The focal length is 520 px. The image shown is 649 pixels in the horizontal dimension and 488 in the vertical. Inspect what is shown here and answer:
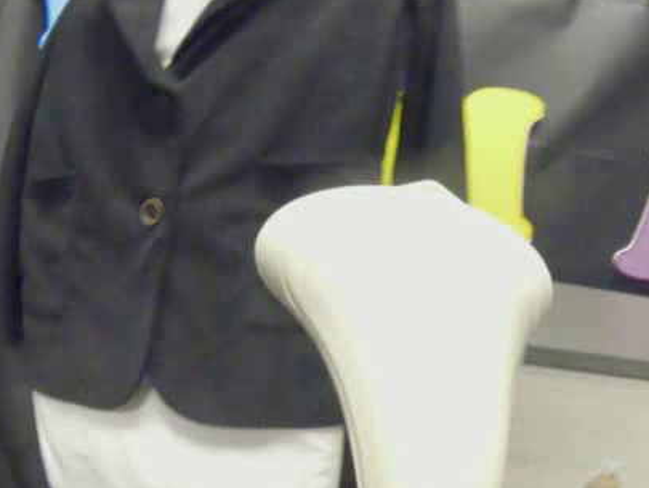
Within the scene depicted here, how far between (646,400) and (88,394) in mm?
479

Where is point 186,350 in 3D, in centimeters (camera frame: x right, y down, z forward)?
(-11.9, 9.6, 42.8)

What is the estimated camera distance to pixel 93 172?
1.503 ft

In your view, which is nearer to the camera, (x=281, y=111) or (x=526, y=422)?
(x=526, y=422)

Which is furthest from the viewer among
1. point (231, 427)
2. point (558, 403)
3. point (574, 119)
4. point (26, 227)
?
point (574, 119)

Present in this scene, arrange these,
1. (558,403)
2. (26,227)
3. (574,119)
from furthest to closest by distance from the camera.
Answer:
(574,119)
(26,227)
(558,403)

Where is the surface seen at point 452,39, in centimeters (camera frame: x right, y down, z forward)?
(10.7, -23.5, 46.8)

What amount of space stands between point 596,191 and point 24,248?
865 mm

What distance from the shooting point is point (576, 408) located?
1.106 ft

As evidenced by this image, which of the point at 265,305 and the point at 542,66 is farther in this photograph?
the point at 542,66

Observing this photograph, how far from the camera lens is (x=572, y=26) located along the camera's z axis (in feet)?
2.73

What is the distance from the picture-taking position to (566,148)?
0.84 meters

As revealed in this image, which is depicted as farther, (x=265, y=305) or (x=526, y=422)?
(x=265, y=305)

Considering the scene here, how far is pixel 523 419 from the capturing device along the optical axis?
346 millimetres

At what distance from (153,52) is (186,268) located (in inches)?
9.34

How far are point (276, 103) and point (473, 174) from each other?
1.562ft

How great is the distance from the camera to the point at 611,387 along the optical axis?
330 millimetres

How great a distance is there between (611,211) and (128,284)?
2.618 feet

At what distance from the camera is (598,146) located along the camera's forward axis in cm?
83.7

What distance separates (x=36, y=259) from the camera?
0.47 meters

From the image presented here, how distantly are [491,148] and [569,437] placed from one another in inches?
23.71

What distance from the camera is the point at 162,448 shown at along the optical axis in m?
0.43

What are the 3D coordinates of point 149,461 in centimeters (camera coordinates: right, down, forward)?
(-17.2, 21.5, 43.2)
